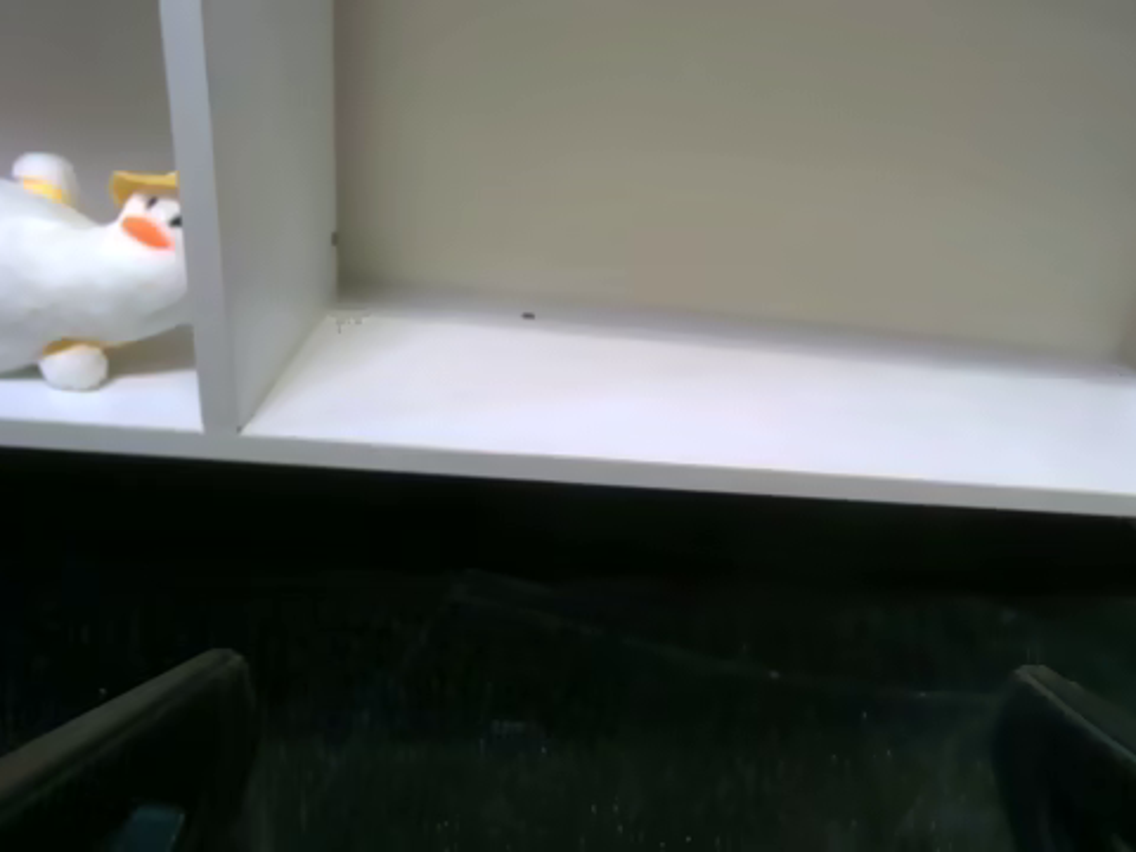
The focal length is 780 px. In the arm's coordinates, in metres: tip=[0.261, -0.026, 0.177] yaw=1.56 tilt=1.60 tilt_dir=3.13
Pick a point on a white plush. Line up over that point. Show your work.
White plush: at (3, 270)
Spot straight below the gripper: below the picture
Gap right in the picture ~ -0.232 m
Gap up in the picture ~ 0.203 m
Picture right, in the arm's axes = (cos(yaw), sin(yaw)) = (cos(1.56), sin(1.56)) = (0.011, 1.000)
Picture up, in the arm's axes = (-sin(yaw), cos(yaw)) = (-1.000, 0.011)
Move = gap right * picture right + gap up * picture up = -0.232 * (0.011, 1.000) + 0.203 * (-1.000, 0.011) = (-0.206, -0.230) m
Target = tip + move = (0.261, -0.026) + (-0.206, -0.230) = (0.055, -0.256) m
Distance to move = sqrt((-0.206)**2 + (-0.230)**2) = 0.309 m
Lined up already (within 0.02 m)? 0.309 >= 0.02, so no
